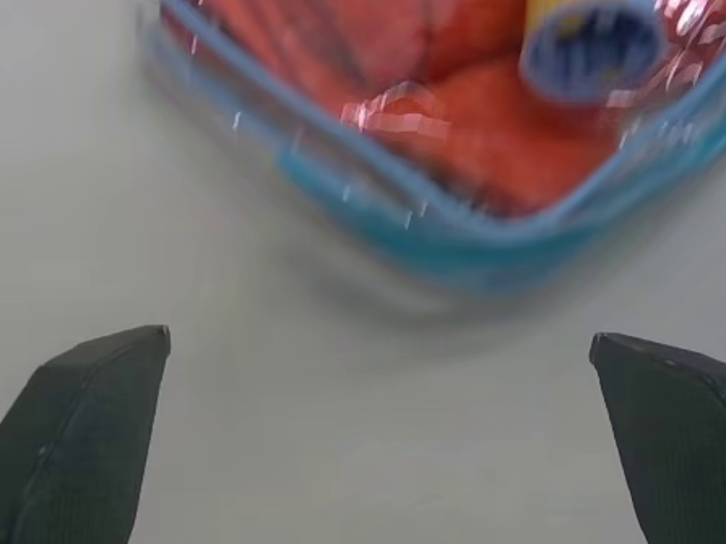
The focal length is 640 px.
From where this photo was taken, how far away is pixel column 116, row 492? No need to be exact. The depth is 8 centimetres.
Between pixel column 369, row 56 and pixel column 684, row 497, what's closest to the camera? Pixel column 684, row 497 sits closer.
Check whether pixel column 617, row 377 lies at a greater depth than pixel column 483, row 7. no
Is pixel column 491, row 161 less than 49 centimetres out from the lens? yes
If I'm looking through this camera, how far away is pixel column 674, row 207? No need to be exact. Its depth is about 20 centimetres.
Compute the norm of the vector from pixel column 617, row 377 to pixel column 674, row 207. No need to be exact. That's roughly 13 centimetres.
